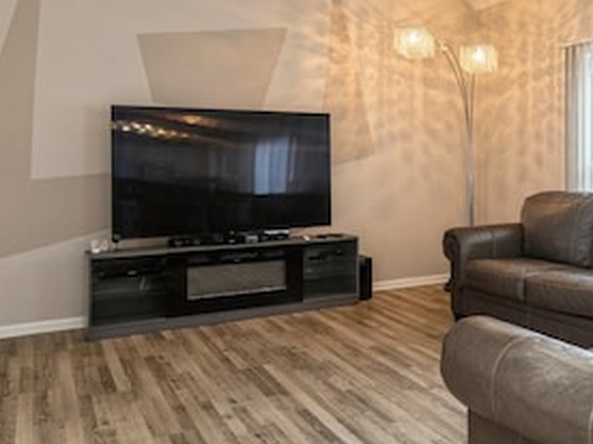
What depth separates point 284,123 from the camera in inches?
197

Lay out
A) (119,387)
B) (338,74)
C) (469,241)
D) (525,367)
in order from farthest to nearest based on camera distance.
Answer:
1. (338,74)
2. (469,241)
3. (119,387)
4. (525,367)

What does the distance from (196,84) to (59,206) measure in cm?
128

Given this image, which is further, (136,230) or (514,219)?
(514,219)

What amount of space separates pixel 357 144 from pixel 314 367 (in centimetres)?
234

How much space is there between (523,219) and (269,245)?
1.90 metres

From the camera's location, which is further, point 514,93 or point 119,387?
point 514,93

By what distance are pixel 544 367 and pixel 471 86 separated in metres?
4.68

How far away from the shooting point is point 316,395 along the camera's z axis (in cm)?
335

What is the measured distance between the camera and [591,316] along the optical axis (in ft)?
11.1

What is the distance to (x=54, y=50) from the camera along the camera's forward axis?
4620mm

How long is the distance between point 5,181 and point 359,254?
2690 millimetres

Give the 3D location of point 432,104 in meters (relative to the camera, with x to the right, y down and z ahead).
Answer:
(1.28, -1.10, 5.74)

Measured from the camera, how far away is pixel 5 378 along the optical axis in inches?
153

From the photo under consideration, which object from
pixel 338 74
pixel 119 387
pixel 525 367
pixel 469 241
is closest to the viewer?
pixel 525 367

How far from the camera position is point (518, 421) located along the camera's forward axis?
167cm

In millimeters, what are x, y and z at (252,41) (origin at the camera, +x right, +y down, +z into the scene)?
(-334, -1457, 5116)

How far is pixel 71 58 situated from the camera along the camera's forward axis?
4.66 metres

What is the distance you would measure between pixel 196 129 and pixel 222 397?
2069mm

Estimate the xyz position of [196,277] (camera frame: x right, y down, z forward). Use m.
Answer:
(-0.68, 0.38, 4.84)

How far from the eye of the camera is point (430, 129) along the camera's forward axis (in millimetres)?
5765

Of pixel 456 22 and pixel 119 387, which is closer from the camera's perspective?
pixel 119 387

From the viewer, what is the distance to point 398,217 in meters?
5.74
